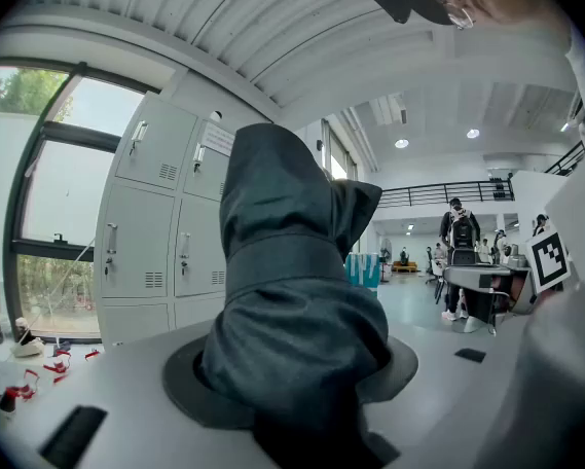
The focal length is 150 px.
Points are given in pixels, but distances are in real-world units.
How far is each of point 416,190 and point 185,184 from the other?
6.891m

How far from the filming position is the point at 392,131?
12.951 ft

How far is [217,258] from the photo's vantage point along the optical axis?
2.295 feet

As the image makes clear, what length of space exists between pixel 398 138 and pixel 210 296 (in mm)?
6362

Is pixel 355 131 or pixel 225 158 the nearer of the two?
pixel 225 158

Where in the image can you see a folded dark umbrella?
(292, 315)

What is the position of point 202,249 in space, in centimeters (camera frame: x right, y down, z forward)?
(-41.1, 6.7, 64.1)

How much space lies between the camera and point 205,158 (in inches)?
25.65

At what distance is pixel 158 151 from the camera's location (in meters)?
0.480

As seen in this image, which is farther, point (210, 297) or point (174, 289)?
point (210, 297)

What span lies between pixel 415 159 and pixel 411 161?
18.2cm

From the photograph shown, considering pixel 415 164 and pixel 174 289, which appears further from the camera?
pixel 415 164

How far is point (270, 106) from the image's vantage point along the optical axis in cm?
147.1

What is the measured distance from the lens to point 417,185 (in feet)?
15.237

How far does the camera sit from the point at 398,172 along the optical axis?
16.364 feet

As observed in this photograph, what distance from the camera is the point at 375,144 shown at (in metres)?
4.709

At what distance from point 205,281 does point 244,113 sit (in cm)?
162.5

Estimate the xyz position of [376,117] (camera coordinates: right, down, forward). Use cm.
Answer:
(253.3, -349.6, 369.6)
